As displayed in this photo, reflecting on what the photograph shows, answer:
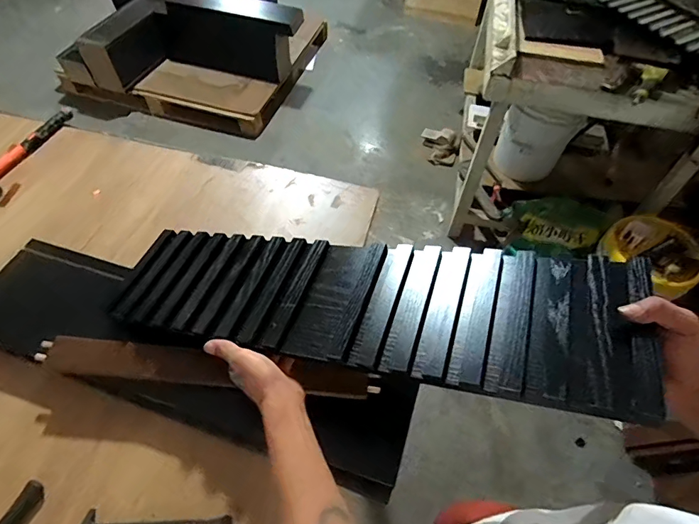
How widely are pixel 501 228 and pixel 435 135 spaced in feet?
2.499

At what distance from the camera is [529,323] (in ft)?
1.451

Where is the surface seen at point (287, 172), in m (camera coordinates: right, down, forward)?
(-0.130, -0.187, 0.909)

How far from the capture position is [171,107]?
96.44 inches

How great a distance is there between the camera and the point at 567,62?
144.0 centimetres

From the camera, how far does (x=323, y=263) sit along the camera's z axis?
60.1 cm

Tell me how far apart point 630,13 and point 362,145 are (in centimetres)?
134.8

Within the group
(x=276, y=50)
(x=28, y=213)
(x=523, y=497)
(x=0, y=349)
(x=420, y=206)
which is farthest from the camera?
(x=276, y=50)

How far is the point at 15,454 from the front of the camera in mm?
592

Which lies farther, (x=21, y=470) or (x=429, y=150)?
(x=429, y=150)

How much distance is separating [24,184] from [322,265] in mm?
711

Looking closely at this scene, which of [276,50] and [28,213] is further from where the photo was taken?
[276,50]

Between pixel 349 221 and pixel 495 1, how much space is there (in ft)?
4.409

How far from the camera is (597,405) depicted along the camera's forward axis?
1.230ft

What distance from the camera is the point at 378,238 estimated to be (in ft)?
6.670

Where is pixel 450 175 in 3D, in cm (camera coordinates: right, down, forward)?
(54.2, -46.6, 232.2)

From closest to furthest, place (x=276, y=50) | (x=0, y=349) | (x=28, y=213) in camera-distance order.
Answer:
(x=0, y=349) < (x=28, y=213) < (x=276, y=50)

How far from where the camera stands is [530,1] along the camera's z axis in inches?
60.97

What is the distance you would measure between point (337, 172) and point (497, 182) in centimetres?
82.7

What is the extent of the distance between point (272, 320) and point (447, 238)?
167.4 cm

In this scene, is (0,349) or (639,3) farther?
(639,3)

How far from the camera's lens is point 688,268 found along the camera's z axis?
1.456 metres

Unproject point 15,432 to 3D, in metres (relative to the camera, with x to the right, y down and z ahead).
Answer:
(-0.469, 0.240, 0.608)
